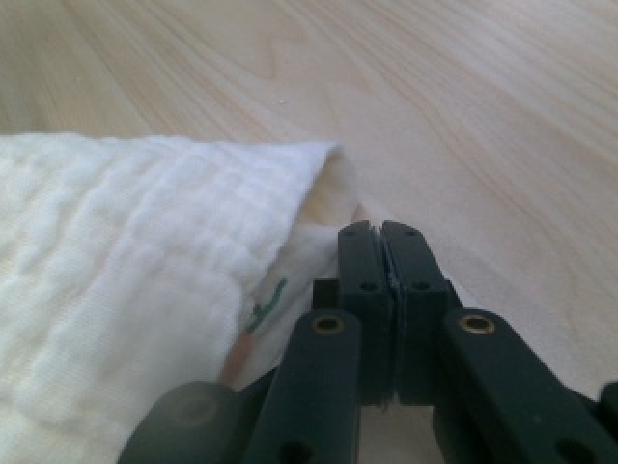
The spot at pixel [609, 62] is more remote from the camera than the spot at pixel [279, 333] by 3.5 centimeters.
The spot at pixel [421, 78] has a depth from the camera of 14.7 centimeters.
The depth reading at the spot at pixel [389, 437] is 8.3 centimeters.
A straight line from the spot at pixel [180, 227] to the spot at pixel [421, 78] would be 10.0 centimeters long.
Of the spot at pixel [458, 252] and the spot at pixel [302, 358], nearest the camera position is the spot at pixel [302, 358].
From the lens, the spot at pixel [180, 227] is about 10.0 centimeters away.
